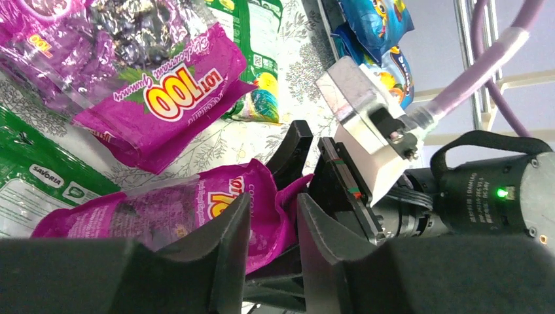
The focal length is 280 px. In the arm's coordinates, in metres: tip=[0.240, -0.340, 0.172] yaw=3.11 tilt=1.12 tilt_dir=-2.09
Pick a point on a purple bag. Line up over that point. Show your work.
Purple bag: at (131, 65)
Where the gripper would land: (158, 185)
Error right in the picture ≈ -0.041 m
Error up in the picture ≈ 0.088 m
Picture right, in the arm's axes = (cos(yaw), sin(yaw)) = (cos(3.11), sin(3.11)) = (-1.000, 0.032)
Picture up, in the arm's axes = (-sin(yaw), cos(yaw)) = (-0.032, -1.000)
Move = error right * picture right + error up * picture up = -0.041 * (-1.000, 0.032) + 0.088 * (-0.032, -1.000) = (0.038, -0.089) m
New position = tip + move = (0.240, -0.340) + (0.038, -0.089) = (0.278, -0.429) m
Length of the move = sqrt(0.038^2 + (-0.089)^2) = 0.097 m
Lined up before moving (within 0.02 m)? 0.097 >= 0.02, so no
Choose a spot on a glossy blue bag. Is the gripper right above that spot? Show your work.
Glossy blue bag: at (378, 19)
Where the gripper would land: (158, 185)
Error right in the picture ≈ 0.270 m
Error up in the picture ≈ 0.232 m
Picture right, in the arm's axes = (cos(yaw), sin(yaw)) = (cos(3.11), sin(3.11)) = (-1.000, 0.032)
Picture up, in the arm's axes = (-sin(yaw), cos(yaw)) = (-0.032, -1.000)
Move = error right * picture right + error up * picture up = 0.270 * (-1.000, 0.032) + 0.232 * (-0.032, -1.000) = (-0.277, -0.223) m
New position = tip + move = (0.240, -0.340) + (-0.277, -0.223) = (-0.037, -0.563) m
Length of the move = sqrt((-0.277)^2 + (-0.223)^2) = 0.356 m
Lined up (within 0.02 m)? 0.356 >= 0.02, so no
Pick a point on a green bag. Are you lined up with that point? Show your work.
Green bag: at (49, 182)
Where the gripper would land: (158, 185)
Error right in the picture ≈ -0.080 m
Error up in the picture ≈ 0.004 m
Picture right, in the arm's axes = (cos(yaw), sin(yaw)) = (cos(3.11), sin(3.11)) = (-1.000, 0.032)
Picture up, in the arm's axes = (-sin(yaw), cos(yaw)) = (-0.032, -1.000)
Move = error right * picture right + error up * picture up = -0.080 * (-1.000, 0.032) + 0.004 * (-0.032, -1.000) = (0.080, -0.007) m
New position = tip + move = (0.240, -0.340) + (0.080, -0.007) = (0.320, -0.347) m
Length of the move = sqrt(0.080^2 + (-0.007)^2) = 0.080 m
Lined up (within 0.02 m)? 0.080 >= 0.02, so no
